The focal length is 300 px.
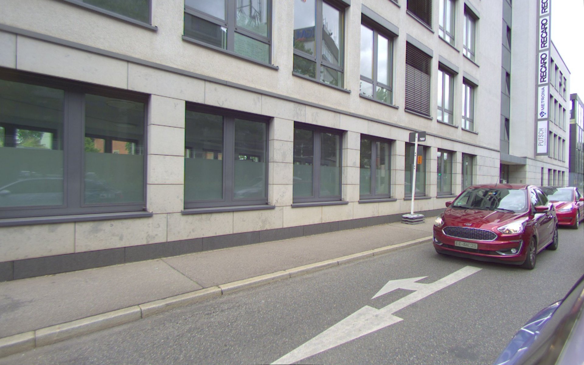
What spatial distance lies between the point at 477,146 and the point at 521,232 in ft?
39.3

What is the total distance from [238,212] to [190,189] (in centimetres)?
109

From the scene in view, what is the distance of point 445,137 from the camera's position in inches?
510

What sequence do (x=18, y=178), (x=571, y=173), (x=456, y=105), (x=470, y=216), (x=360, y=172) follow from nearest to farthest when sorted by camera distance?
1. (x=18, y=178)
2. (x=470, y=216)
3. (x=360, y=172)
4. (x=456, y=105)
5. (x=571, y=173)

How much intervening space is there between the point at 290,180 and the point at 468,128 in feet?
38.5

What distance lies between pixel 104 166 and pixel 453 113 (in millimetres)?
14494

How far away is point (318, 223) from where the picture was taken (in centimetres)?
791

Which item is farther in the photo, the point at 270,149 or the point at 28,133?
the point at 270,149

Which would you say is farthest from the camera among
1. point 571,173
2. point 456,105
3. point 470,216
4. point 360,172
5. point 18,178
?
point 571,173

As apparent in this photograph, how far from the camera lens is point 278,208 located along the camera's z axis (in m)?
7.05

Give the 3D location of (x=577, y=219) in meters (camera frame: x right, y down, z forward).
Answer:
(9.73, 1.31, 10.15)

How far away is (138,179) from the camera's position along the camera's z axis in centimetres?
529

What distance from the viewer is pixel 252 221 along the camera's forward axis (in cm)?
658

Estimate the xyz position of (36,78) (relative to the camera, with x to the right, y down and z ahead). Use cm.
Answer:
(-361, -140, 434)

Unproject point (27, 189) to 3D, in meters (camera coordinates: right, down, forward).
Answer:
(-3.74, 0.15, 4.34)

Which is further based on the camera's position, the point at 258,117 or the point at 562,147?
the point at 562,147

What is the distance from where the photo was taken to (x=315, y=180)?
812cm

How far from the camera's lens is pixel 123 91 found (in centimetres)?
507

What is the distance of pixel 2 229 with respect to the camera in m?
4.00

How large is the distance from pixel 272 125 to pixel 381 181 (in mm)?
4987

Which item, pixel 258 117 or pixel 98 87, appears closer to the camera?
pixel 98 87

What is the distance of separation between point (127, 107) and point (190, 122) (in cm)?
227

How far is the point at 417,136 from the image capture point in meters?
10.3
